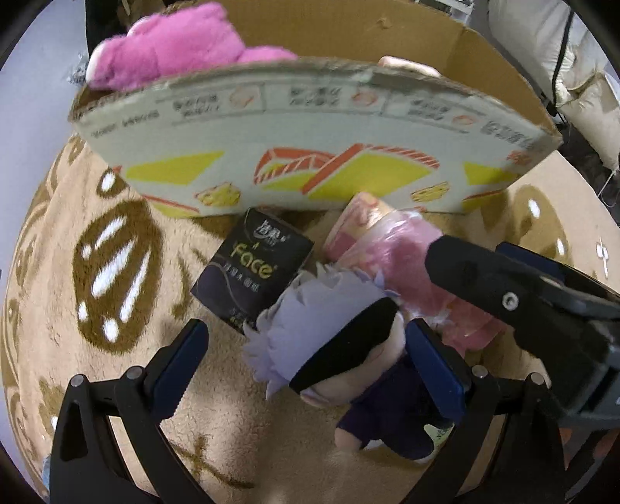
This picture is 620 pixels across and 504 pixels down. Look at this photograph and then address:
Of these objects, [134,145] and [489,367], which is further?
[489,367]

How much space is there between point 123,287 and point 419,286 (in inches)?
7.87

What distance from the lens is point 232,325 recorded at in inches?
4.68

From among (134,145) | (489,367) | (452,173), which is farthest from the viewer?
(489,367)

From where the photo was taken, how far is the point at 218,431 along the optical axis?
0.118 metres

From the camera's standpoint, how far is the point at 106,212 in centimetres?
14.8

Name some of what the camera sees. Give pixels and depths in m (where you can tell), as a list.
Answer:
- small plush doll (333, 349): 0.091 m
- cardboard box (310, 154): 0.096 m
- pink plush (170, 42)
- carpet (115, 252): 0.142 m

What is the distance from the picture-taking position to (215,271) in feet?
0.417

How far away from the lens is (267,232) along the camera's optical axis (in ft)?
0.431

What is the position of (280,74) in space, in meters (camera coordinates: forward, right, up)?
(0.055, -0.007, 0.052)

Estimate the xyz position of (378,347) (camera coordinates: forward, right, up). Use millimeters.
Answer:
(91, 30, -39)

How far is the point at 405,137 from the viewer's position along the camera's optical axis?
0.083 m

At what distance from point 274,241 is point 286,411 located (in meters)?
0.105

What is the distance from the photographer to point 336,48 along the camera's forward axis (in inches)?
5.84

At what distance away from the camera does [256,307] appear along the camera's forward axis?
11.9 cm

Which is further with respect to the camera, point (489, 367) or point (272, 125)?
point (489, 367)

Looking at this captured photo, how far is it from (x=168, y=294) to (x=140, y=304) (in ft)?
0.088

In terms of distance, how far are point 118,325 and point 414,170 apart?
0.725 feet
